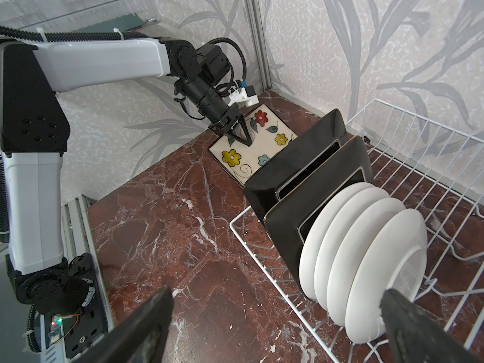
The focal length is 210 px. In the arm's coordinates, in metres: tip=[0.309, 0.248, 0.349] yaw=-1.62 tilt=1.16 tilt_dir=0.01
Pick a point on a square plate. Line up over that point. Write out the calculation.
Square plate: pixel (291, 218)
Spot straight below the gripper: (302, 345)
Gap right in the picture ~ 0.004 m
Gap up in the picture ~ 0.116 m
Picture right, in the arm's axes = (cos(yaw), sin(yaw)) = (cos(-1.62), sin(-1.62)) = (-0.049, -0.999)
Picture up, in the arm's axes = (-sin(yaw), cos(yaw)) = (0.999, -0.049)
Move = gap right * picture right + gap up * picture up = 0.004 * (-0.049, -0.999) + 0.116 * (0.999, -0.049) = (0.116, -0.010) m
Target = tip + move = (0.309, 0.248) + (0.116, -0.010) = (0.425, 0.238) m
Distance to move = sqrt(0.116**2 + (-0.010)**2) = 0.116 m
Lined up before the move (within 0.02 m)? 0.116 >= 0.02, so no
